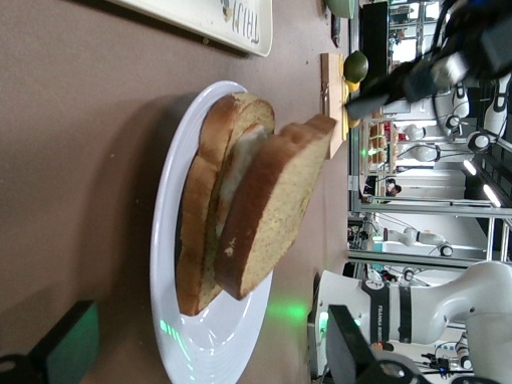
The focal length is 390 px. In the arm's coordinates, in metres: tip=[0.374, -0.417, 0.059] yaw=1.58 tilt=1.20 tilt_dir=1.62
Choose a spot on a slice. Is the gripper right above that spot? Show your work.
Slice: at (276, 188)
Where the gripper would land: (87, 305)
Gap right in the picture ≈ 0.052 m
Gap up in the picture ≈ 0.055 m
Picture right, in the arm's axes = (cos(yaw), sin(yaw)) = (cos(1.58), sin(1.58)) = (-0.009, 1.000)
Picture up, in the arm's axes = (-sin(yaw), cos(yaw)) = (-1.000, -0.009)
Move = gap right × picture right + gap up × picture up = 0.052 × (-0.009, 1.000) + 0.055 × (-1.000, -0.009) = (-0.055, 0.052) m
New position = tip + move = (0.374, -0.417) + (-0.055, 0.052) = (0.319, -0.365) m
Length of the move = √((-0.055)² + 0.052²) = 0.076 m
Lined up (within 0.02 m)? 0.076 ≥ 0.02, so no
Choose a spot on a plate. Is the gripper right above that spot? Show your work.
Plate: at (207, 347)
Where the gripper would land: (87, 305)
Gap right in the picture ≈ 0.085 m
Gap up in the picture ≈ -0.057 m
Picture right, in the arm's axes = (cos(yaw), sin(yaw)) = (cos(1.58), sin(1.58)) = (-0.009, 1.000)
Picture up, in the arm's axes = (-sin(yaw), cos(yaw)) = (-1.000, -0.009)
Move = gap right × picture right + gap up × picture up = 0.085 × (-0.009, 1.000) + (-0.057) × (-1.000, -0.009) = (0.056, 0.086) m
New position = tip + move = (0.374, -0.417) + (0.056, 0.086) = (0.430, -0.331) m
Length of the move = √(0.056² + 0.086²) = 0.103 m
Lined up (within 0.02 m)? 0.103 ≥ 0.02, so no
